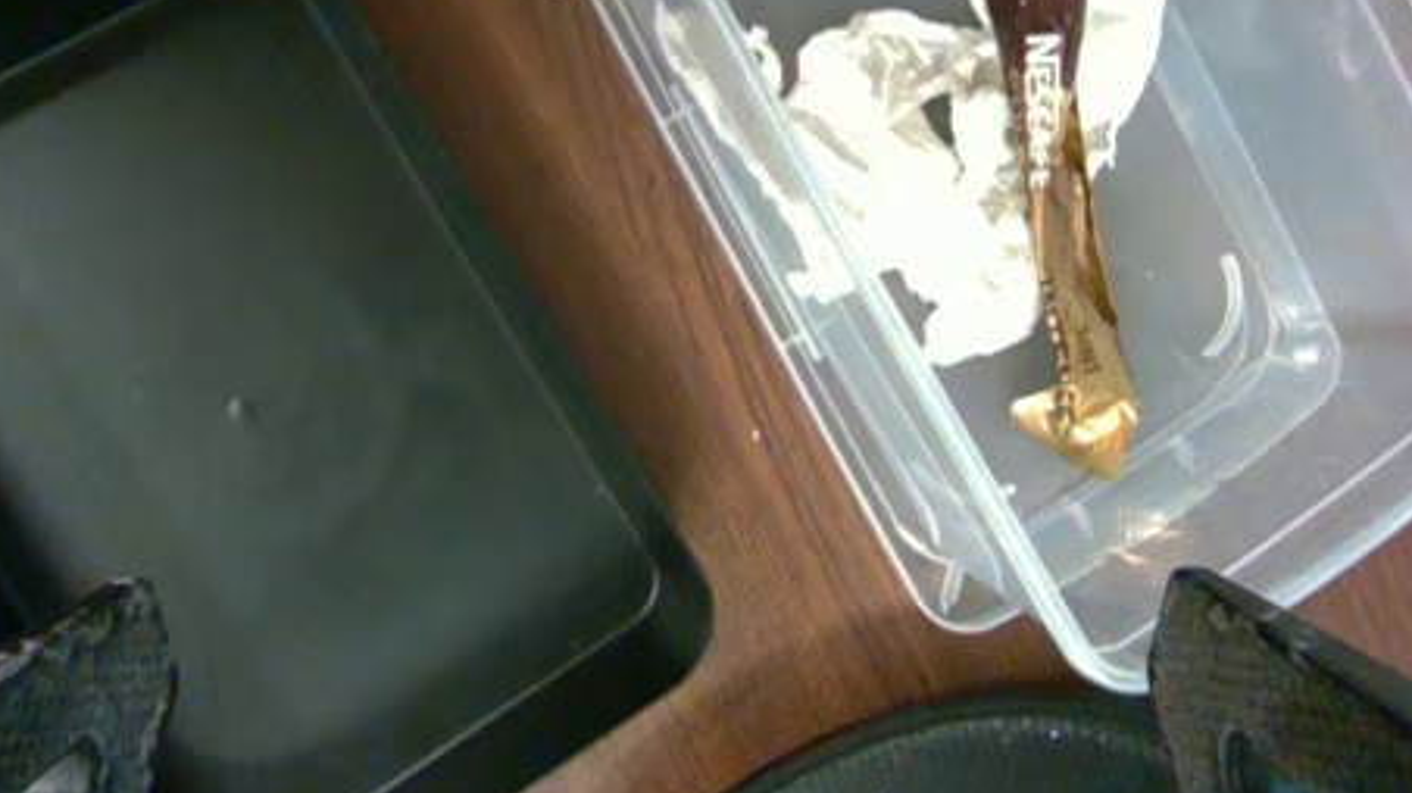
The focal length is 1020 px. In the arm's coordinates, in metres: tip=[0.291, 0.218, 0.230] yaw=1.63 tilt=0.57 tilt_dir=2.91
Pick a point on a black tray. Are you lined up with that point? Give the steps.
Black tray: pixel (110, 310)
Going straight down, the gripper lands at: (536, 436)
Error right in the picture ≈ -0.131 m
Error up in the picture ≈ 0.039 m
Picture right, in the arm's axes = (cos(yaw), sin(yaw)) = (cos(1.63), sin(1.63)) = (-0.059, 0.998)
Picture up, in the arm's axes = (-sin(yaw), cos(yaw)) = (-0.998, -0.059)
Move = error right × picture right + error up × picture up = -0.131 × (-0.059, 0.998) + 0.039 × (-0.998, -0.059) = (-0.031, -0.133) m
Target = tip + move = (0.291, 0.218) + (-0.031, -0.133) = (0.260, 0.085) m
Length of the move = √((-0.031)² + (-0.133)²) = 0.137 m
Lined up (within 0.02 m)? 0.137 ≥ 0.02, so no
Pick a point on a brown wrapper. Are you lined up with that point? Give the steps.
Brown wrapper: pixel (1082, 413)
Going straight down, the gripper lands at: (536, 436)
Error right in the picture ≈ 0.179 m
Error up in the picture ≈ 0.008 m
Picture right, in the arm's axes = (cos(yaw), sin(yaw)) = (cos(1.63), sin(1.63)) = (-0.059, 0.998)
Picture up, in the arm's axes = (-sin(yaw), cos(yaw)) = (-0.998, -0.059)
Move = error right × picture right + error up × picture up = 0.179 × (-0.059, 0.998) + 0.008 × (-0.998, -0.059) = (-0.019, 0.178) m
Target = tip + move = (0.291, 0.218) + (-0.019, 0.178) = (0.272, 0.396) m
Length of the move = √((-0.019)² + 0.178²) = 0.179 m
Lined up (within 0.02 m)? 0.179 ≥ 0.02, so no
